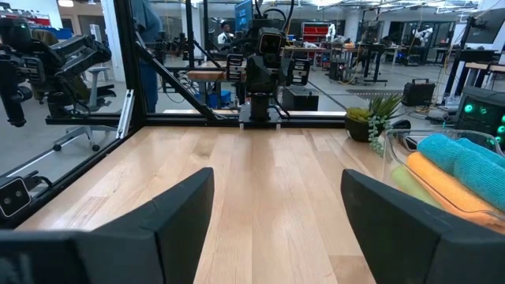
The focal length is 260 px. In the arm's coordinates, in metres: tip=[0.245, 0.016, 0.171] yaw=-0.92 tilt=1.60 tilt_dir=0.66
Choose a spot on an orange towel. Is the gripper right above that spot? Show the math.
Orange towel: pixel (458, 200)
Where the gripper would land: below the picture
Gap right in the picture ≈ 0.226 m
Gap up in the picture ≈ 0.160 m
Picture right, in the arm's axes = (cos(yaw), sin(yaw)) = (cos(-0.92), sin(-0.92)) = (0.606, -0.796)
Picture up, in the arm's axes = (-sin(yaw), cos(yaw)) = (0.796, 0.606)
Move = gap right × picture right + gap up × picture up = 0.226 × (0.606, -0.796) + 0.160 × (0.796, 0.606) = (0.264, -0.083) m
Goal = tip + move = (0.245, 0.016) + (0.264, -0.083) = (0.509, -0.067) m
Length of the move = √(0.264² + (-0.083)²) = 0.277 m
Lined up (within 0.02 m)? 0.277 ≥ 0.02, so no
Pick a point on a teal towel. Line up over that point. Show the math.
Teal towel: pixel (474, 166)
Where the gripper would land: below the picture
Gap right in the picture ≈ 0.245 m
Gap up in the picture ≈ 0.174 m
Picture right, in the arm's axes = (cos(yaw), sin(yaw)) = (cos(-0.92), sin(-0.92)) = (0.606, -0.796)
Picture up, in the arm's axes = (-sin(yaw), cos(yaw)) = (0.796, 0.606)
Move = gap right × picture right + gap up × picture up = 0.245 × (0.606, -0.796) + 0.174 × (0.796, 0.606) = (0.287, -0.090) m
Goal = tip + move = (0.245, 0.016) + (0.287, -0.090) = (0.532, -0.074) m
Length of the move = √(0.287² + (-0.090)²) = 0.301 m
Lined up before moving (within 0.02 m)? 0.301 ≥ 0.02, so no
